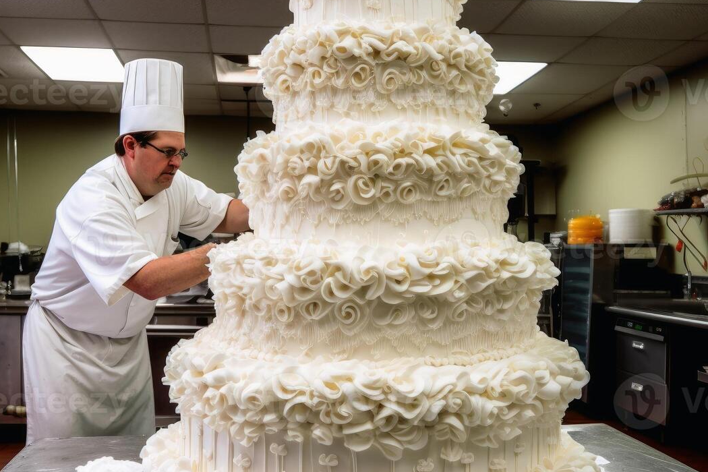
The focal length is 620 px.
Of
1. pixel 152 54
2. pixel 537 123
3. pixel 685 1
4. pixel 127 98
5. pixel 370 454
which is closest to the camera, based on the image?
pixel 370 454

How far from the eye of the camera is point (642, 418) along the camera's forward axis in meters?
5.36

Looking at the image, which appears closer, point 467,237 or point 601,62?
point 467,237

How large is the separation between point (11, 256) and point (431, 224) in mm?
5919

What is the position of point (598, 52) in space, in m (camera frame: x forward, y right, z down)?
(5.56, 2.11, -1.58)

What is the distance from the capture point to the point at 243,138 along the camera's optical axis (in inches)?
309

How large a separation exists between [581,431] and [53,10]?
4.40 m

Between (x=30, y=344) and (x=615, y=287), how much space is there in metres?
5.23

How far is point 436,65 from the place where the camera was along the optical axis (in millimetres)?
1478

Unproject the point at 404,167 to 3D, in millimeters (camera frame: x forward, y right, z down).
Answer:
(1352, 108, -146)

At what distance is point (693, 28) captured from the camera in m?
5.06

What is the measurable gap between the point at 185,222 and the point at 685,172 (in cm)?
514

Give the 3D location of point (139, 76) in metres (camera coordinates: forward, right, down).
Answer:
(2.41, -0.83, -0.62)

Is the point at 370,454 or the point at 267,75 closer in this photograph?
the point at 370,454

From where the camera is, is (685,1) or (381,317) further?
(685,1)

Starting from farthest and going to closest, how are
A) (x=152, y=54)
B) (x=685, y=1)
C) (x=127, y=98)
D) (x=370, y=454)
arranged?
(x=152, y=54) > (x=685, y=1) > (x=127, y=98) > (x=370, y=454)

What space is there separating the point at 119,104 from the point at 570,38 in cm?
480

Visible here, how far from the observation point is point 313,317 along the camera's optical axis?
1.30 meters

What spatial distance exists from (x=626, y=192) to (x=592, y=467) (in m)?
6.17

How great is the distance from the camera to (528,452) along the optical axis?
1398mm

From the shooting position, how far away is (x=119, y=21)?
15.4 feet

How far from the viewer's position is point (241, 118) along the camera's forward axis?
793 centimetres

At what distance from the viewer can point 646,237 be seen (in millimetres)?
6491
